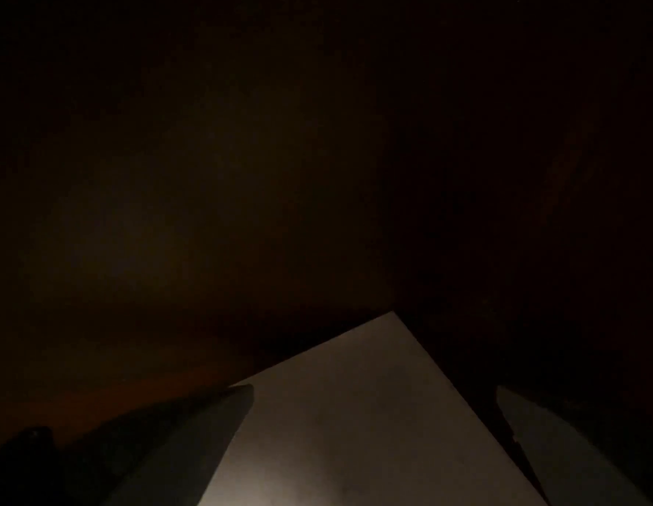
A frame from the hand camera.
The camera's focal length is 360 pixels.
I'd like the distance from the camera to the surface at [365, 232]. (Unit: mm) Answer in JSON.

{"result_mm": 133}

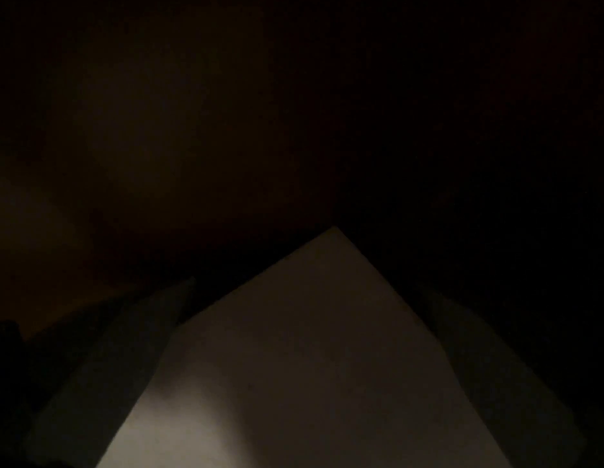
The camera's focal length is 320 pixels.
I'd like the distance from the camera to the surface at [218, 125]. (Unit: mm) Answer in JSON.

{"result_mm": 73}

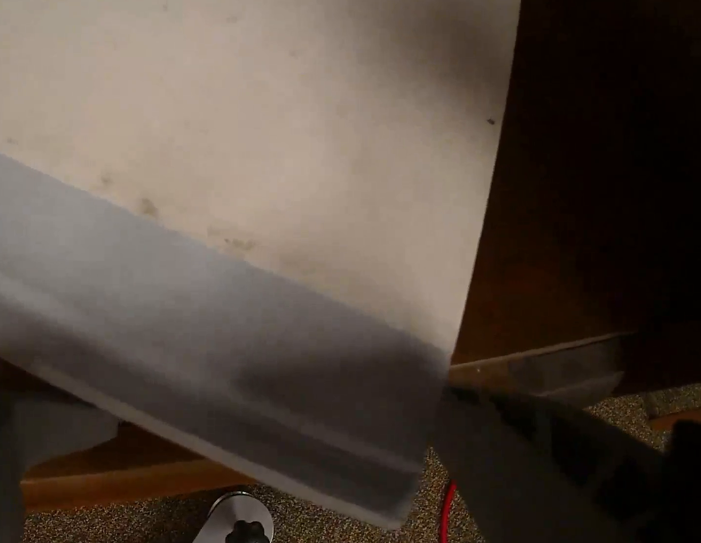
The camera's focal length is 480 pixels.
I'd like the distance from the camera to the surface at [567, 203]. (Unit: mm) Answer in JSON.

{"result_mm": 159}

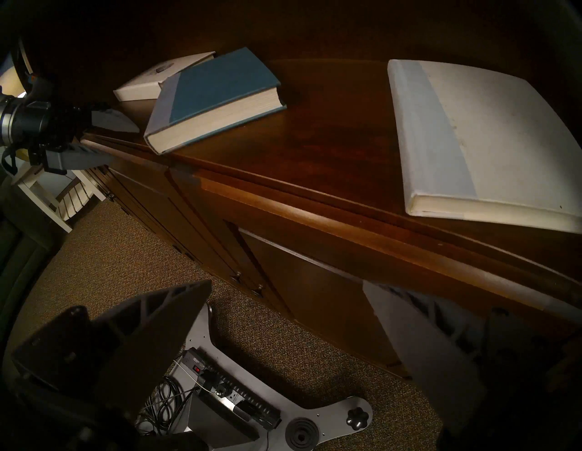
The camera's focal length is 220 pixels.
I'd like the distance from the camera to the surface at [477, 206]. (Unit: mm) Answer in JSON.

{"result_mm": 112}

